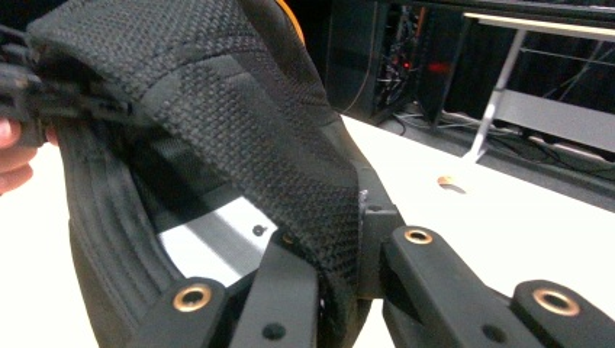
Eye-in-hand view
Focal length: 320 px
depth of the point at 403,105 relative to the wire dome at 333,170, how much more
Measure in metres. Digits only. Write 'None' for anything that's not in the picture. None
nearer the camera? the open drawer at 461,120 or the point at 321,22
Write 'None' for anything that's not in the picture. None
Estimate how far the woven cloth at 240,109 lies from the point at 595,84 in the physical scene. Measure in metres. Digits only. Write 'None' for anything that's not in the picture. 2.0
